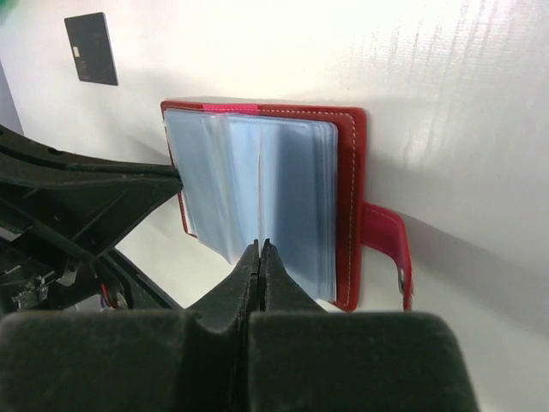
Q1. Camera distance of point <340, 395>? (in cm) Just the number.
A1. 2.9

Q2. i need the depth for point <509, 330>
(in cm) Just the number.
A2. 12.7

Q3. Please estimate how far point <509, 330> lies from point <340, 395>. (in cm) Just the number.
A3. 13.3

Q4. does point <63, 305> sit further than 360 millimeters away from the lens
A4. yes

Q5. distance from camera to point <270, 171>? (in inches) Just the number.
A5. 6.7

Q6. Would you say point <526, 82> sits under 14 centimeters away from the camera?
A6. yes

